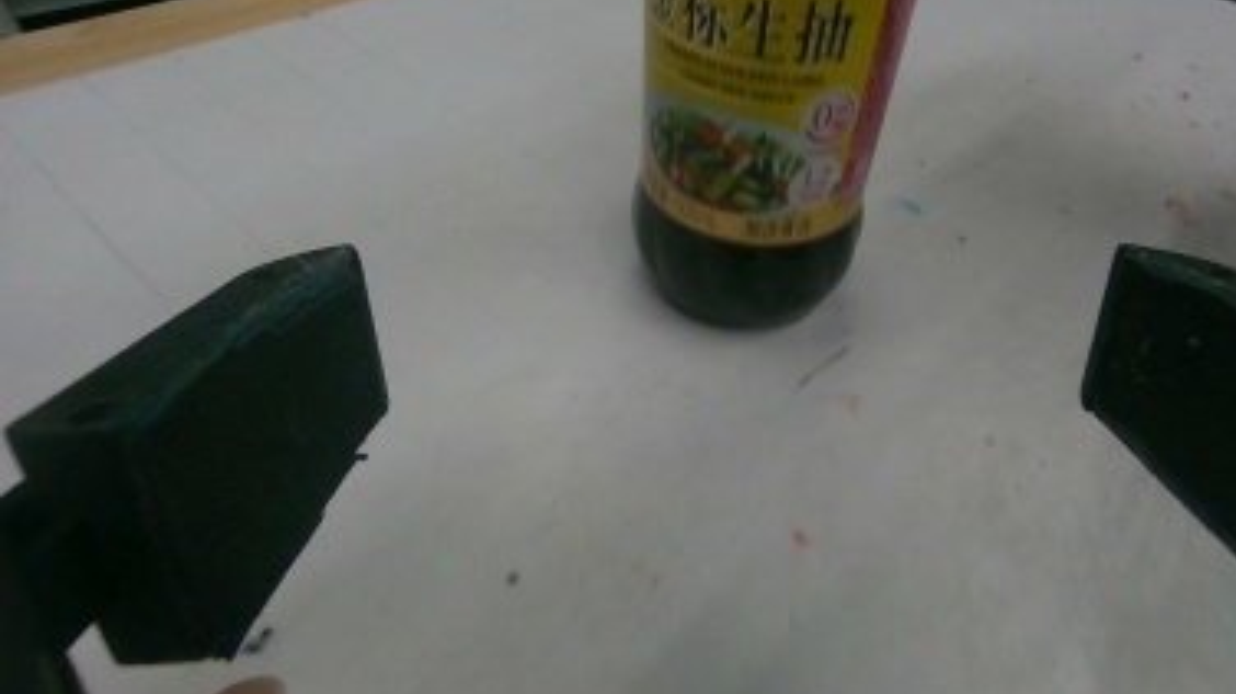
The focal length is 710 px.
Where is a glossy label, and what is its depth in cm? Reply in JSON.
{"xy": [774, 70], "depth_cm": 14.6}
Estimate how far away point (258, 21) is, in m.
0.32
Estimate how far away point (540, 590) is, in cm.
14.7
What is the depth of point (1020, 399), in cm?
19.4
